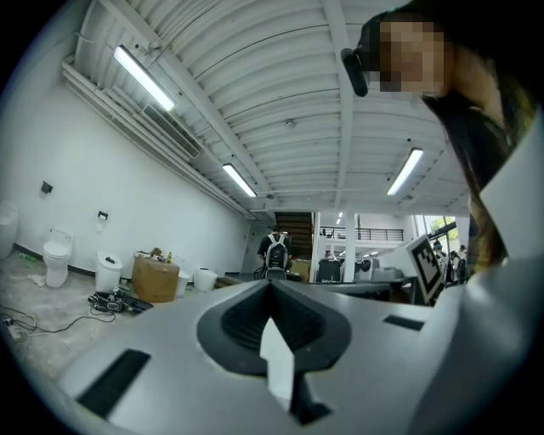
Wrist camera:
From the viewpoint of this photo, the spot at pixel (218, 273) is 363cm away.
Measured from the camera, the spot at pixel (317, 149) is 187cm away.
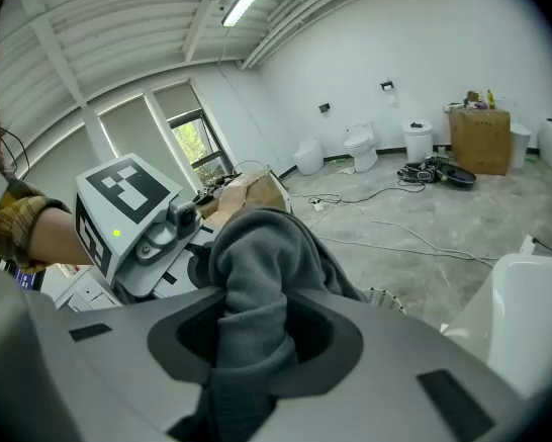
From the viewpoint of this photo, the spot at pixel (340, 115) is 221cm away.
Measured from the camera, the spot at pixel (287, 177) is 317cm away.
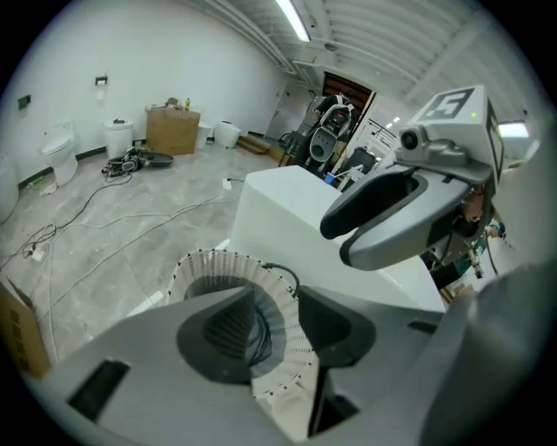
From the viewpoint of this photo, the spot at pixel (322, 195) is 68cm away.
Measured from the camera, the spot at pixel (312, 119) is 262cm away.
